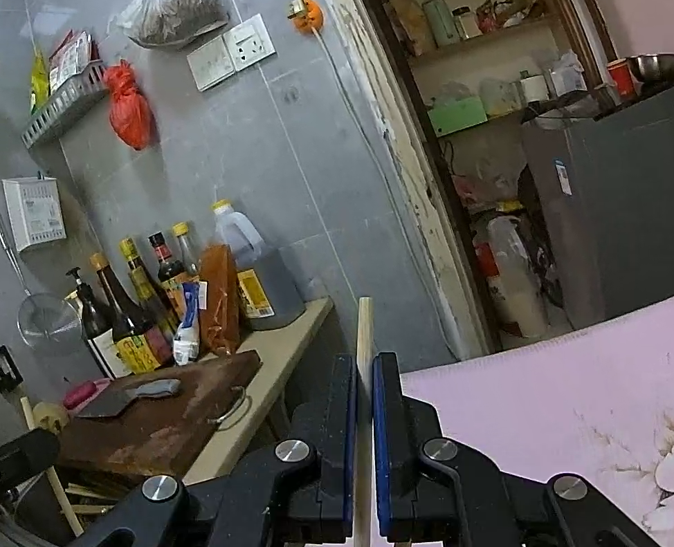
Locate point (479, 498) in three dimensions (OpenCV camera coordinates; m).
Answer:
(0.024, 0.040, 0.064)

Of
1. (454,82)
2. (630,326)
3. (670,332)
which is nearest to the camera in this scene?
(670,332)

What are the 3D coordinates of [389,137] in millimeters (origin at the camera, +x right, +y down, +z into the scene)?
(88, -233, 699)

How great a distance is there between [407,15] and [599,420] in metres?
1.910

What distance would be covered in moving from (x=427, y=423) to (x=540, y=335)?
5.787ft

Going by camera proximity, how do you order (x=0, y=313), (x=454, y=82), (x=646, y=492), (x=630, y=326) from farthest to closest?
(x=454, y=82) > (x=0, y=313) > (x=630, y=326) > (x=646, y=492)

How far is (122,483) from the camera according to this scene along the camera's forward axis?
1.499 feet

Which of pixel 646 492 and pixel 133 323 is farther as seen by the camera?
pixel 133 323

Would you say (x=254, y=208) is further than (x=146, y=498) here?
Yes

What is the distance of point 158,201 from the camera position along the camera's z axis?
85.2cm

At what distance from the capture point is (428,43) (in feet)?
5.597

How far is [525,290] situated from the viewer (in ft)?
5.256

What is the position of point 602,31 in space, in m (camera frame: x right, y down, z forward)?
(1.088, -0.994, 1.291)

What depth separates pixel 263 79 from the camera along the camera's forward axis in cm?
70.3

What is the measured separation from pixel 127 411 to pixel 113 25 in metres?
0.792

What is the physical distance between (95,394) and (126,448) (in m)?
0.355

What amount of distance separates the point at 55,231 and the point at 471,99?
1.602 metres

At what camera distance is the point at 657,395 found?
0.887ft

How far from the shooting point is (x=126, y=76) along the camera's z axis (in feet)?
2.375

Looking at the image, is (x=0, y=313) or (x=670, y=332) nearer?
(x=670, y=332)

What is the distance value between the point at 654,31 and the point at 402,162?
1.082 m

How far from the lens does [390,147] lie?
2.312 ft

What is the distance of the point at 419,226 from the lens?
0.743 m
